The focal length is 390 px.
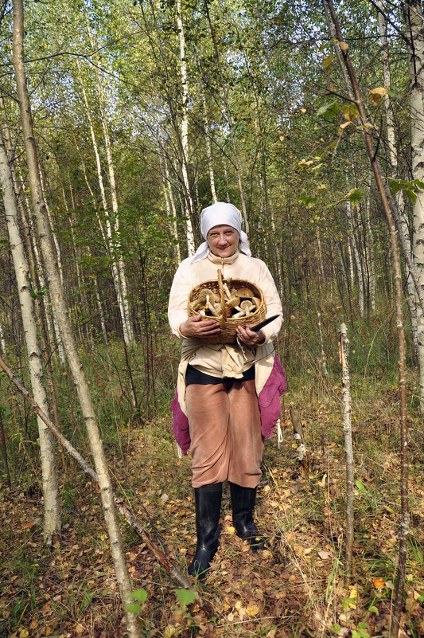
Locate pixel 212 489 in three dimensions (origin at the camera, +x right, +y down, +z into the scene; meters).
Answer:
(0.00, 1.05, 2.43)

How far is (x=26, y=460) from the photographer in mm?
4273

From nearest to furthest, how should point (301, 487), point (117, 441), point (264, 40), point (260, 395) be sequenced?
point (260, 395) < point (301, 487) < point (117, 441) < point (264, 40)

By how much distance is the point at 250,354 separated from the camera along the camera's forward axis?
2.46 metres

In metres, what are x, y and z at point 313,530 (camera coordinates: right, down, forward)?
(0.66, 1.38, 2.57)

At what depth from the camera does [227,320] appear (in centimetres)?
216

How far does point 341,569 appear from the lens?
7.10 ft

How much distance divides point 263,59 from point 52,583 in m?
6.97

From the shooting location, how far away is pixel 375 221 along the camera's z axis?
1068 centimetres

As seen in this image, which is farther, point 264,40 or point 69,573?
point 264,40

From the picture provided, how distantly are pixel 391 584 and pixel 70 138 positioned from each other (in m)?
9.88

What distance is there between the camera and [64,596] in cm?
243

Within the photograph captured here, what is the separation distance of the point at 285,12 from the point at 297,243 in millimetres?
4139

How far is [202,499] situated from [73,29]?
10997 mm

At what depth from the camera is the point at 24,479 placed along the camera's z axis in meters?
3.88

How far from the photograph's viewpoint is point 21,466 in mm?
3887

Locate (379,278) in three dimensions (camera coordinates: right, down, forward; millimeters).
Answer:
(5124, -1238, 12000)

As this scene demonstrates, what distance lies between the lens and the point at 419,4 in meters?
3.27

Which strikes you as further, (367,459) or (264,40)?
(264,40)

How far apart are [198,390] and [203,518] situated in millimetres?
794

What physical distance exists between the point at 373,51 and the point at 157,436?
24.3 feet

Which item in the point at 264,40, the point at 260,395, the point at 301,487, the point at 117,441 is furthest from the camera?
the point at 264,40

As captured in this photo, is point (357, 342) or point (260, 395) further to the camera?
point (357, 342)
